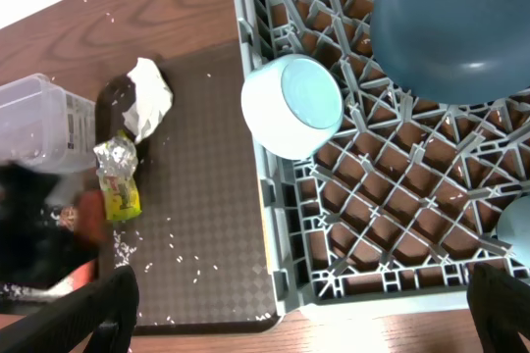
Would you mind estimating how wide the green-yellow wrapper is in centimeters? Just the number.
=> 5.5
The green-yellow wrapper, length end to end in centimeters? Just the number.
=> 12.7
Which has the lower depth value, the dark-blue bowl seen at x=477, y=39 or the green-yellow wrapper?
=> dark-blue bowl
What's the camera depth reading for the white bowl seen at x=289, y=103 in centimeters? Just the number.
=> 31.8
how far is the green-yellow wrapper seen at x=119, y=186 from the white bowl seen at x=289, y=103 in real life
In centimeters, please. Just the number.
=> 33.4
